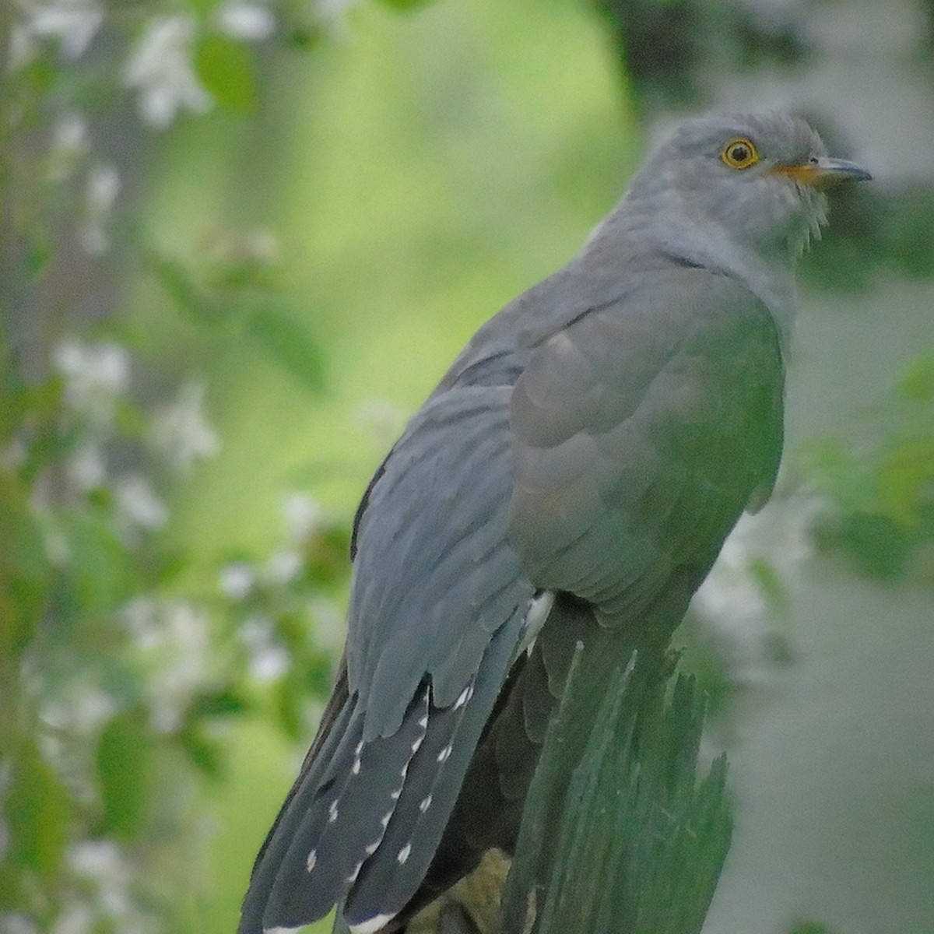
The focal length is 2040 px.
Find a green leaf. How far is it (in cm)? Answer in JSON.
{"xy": [37, 814], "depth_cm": 60.4}
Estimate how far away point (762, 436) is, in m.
0.532
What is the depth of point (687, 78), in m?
0.674
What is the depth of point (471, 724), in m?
0.475
